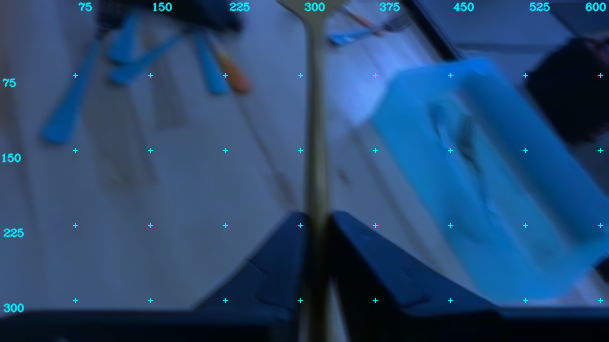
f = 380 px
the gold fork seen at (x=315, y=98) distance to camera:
11.4 centimeters
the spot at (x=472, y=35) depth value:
252.7 centimeters
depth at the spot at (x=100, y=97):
32.3 centimeters
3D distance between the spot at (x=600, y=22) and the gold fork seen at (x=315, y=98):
445.6 centimeters
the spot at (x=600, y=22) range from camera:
348.1 centimeters
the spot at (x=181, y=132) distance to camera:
33.7 centimeters
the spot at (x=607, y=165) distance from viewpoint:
234.2 centimeters
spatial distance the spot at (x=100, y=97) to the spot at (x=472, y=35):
267.1 centimeters
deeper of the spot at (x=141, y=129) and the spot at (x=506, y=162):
the spot at (x=506, y=162)
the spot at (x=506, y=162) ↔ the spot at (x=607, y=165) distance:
239.7 centimeters
